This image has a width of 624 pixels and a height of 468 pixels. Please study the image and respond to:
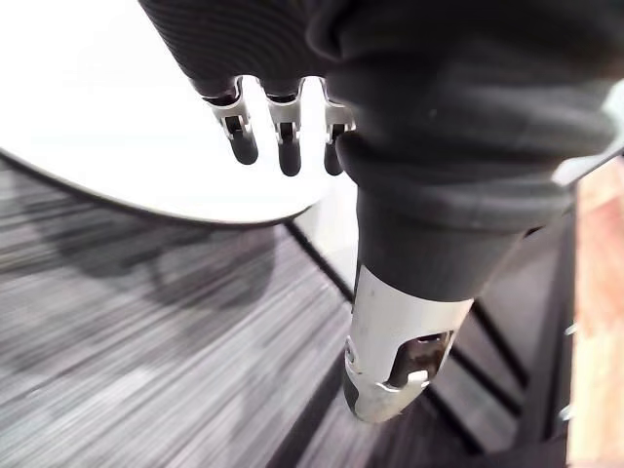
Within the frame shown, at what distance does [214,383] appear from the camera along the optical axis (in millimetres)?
589

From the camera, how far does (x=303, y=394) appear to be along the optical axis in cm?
67.5

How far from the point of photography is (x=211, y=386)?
582 millimetres

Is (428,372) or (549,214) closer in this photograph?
(549,214)

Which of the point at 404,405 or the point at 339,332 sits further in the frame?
the point at 339,332

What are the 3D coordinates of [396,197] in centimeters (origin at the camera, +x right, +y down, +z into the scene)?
(1.7, -1.0, 6.5)

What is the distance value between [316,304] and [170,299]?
1.268 ft

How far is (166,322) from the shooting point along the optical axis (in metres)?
0.612

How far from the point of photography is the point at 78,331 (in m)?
0.520

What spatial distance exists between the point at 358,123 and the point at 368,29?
0.018 metres

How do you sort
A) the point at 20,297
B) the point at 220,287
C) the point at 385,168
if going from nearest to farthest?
the point at 385,168
the point at 20,297
the point at 220,287

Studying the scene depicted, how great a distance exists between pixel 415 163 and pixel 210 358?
2.159ft

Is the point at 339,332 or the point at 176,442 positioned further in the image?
the point at 339,332

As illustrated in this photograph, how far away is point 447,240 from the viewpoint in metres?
0.066

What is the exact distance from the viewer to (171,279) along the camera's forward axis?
674 millimetres

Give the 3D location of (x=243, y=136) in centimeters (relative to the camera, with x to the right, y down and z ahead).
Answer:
(-4.0, -5.5, 15.2)

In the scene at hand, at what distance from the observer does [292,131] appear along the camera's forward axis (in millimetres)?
163

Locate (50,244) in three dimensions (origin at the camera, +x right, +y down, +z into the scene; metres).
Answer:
(-0.533, 0.000, 0.577)

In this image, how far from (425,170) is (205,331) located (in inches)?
26.61

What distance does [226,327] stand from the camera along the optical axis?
26.60 inches

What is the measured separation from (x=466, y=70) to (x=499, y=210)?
0.028m

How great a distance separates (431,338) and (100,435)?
0.590m

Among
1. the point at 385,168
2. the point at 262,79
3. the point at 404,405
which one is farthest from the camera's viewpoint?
the point at 404,405
